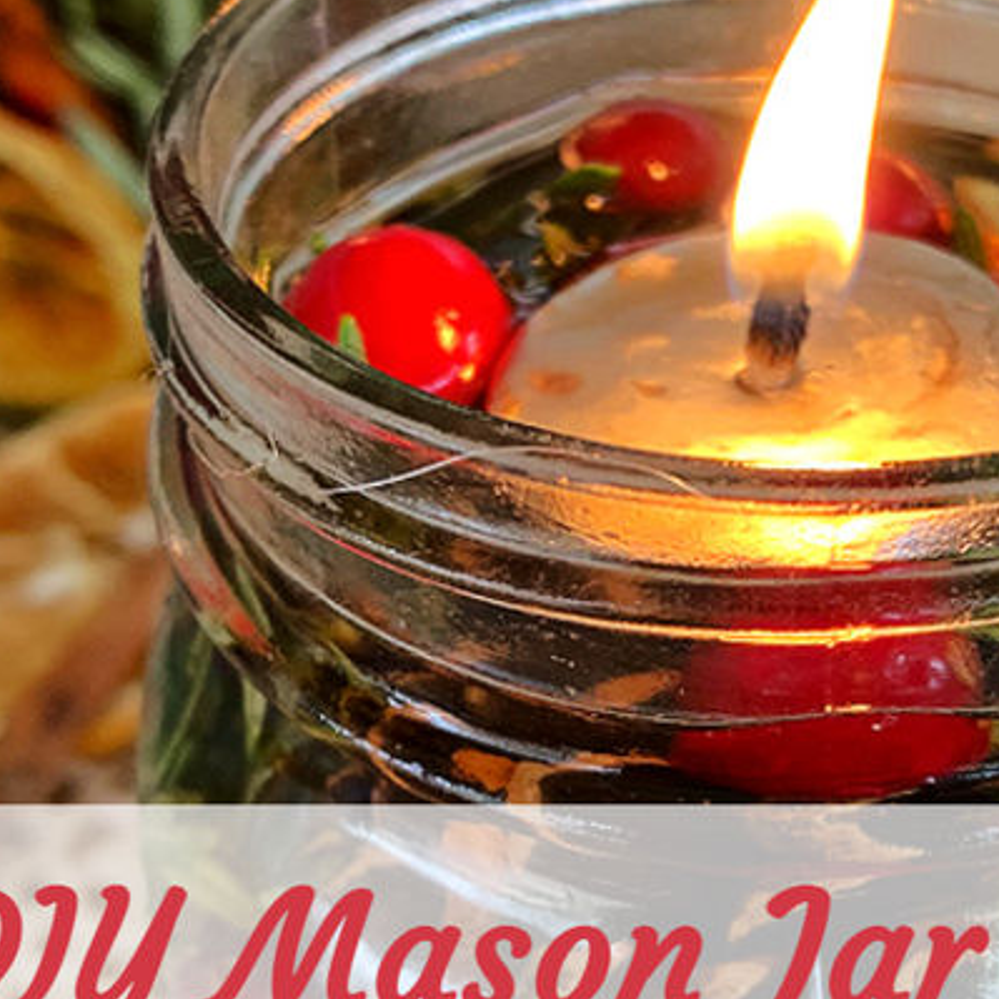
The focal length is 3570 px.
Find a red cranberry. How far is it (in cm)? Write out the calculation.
Location: (832, 717)
Edges: (677, 734), (985, 724)
Apparent size = sqrt((985 - 677)^2 + (734 - 724)^2) = 308 px
True size: about 2.0 cm
Depth = focal length * true size / apparent size = 3570 * 2.0 / 308 = 23.2 cm
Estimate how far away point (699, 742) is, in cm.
23.4
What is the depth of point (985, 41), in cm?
30.7
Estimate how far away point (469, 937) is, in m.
0.247
